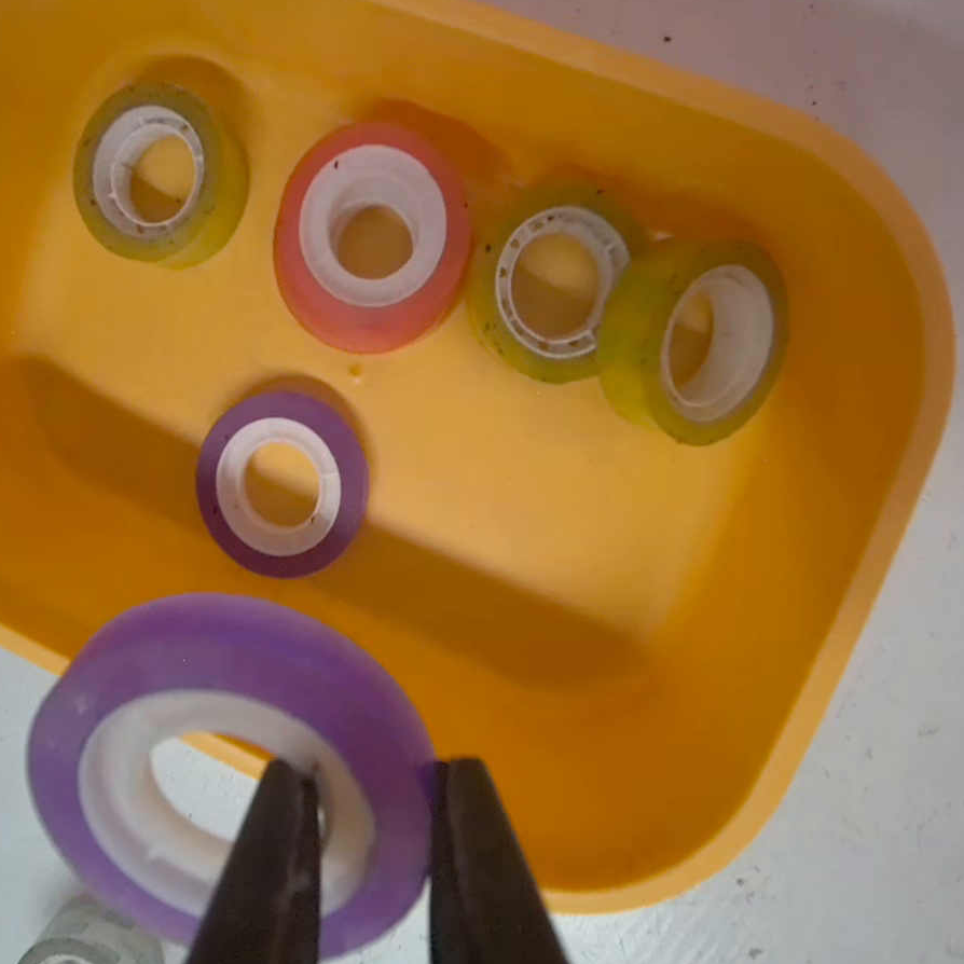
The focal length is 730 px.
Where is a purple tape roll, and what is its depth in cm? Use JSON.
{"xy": [277, 419], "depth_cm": 21.9}
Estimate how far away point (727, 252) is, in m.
0.172
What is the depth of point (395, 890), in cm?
9.0
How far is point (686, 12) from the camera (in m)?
0.200
